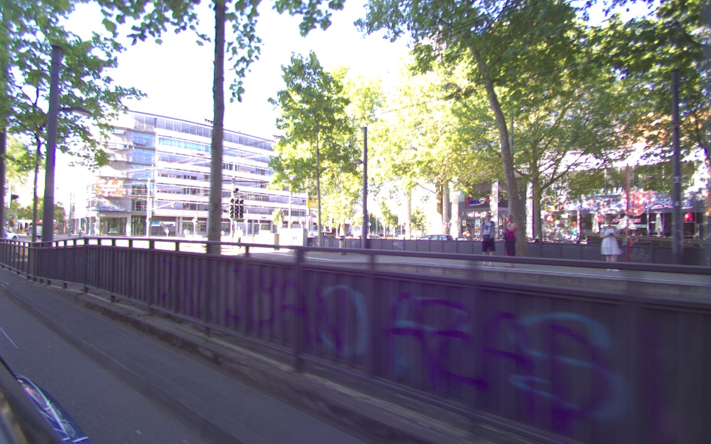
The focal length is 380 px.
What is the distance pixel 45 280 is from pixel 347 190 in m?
37.4

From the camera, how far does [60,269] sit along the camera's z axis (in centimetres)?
765

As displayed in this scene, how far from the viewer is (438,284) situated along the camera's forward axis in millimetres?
10846

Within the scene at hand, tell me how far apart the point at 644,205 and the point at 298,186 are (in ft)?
153

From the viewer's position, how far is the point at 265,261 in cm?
1865

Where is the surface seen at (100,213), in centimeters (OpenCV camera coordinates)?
(-5000, -165, 7286)

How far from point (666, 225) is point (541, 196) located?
2727 cm

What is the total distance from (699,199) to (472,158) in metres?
30.6

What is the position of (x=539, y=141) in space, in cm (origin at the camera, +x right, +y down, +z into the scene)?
(1541, -654, 3183)

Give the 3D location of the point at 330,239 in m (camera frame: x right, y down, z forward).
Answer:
(-1.53, 1.04, 22.44)

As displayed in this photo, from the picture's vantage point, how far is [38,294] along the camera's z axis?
7792mm

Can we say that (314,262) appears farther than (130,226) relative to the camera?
No

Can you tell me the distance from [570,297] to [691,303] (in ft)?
7.67

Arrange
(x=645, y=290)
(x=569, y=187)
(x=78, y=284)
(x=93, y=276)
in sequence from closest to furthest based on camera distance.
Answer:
(x=93, y=276), (x=78, y=284), (x=645, y=290), (x=569, y=187)

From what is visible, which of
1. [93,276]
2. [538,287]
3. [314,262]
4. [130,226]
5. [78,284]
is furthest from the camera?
[130,226]

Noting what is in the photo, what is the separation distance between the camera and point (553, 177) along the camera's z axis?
31.0m

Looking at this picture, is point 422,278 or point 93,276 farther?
point 422,278

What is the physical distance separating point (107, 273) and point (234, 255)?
16513mm

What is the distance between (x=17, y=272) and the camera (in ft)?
34.9

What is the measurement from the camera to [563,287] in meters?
10.3

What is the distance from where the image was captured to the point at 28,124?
14.0 meters

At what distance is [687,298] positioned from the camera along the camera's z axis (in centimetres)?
874

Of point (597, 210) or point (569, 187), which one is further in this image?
point (597, 210)
